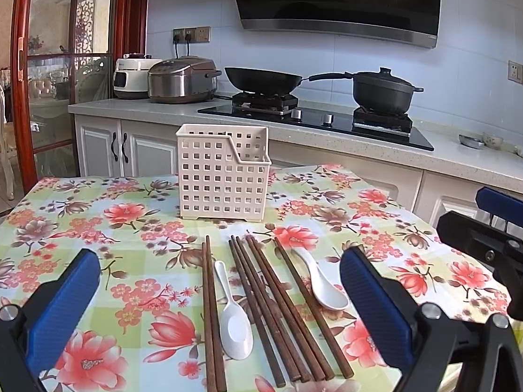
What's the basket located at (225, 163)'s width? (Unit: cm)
14.1

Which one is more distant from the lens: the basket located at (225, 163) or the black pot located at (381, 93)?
black pot

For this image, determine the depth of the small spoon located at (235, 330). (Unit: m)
0.250

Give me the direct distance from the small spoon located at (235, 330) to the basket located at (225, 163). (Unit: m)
0.258

